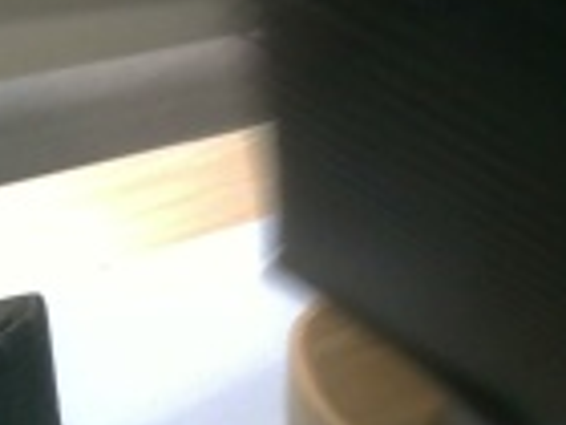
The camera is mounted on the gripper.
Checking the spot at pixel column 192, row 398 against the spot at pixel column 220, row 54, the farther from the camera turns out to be the spot at pixel column 220, row 54.
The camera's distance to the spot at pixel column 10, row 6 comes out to one hundred thirty-nine centimetres.
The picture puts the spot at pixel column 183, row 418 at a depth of twenty-four centimetres.
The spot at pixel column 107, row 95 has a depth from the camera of one hundred sixty-two centimetres.
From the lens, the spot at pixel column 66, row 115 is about one hundred fifty-nine centimetres away.
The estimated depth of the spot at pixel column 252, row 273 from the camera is twenty-nine centimetres.
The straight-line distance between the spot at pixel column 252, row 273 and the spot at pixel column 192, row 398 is six centimetres.
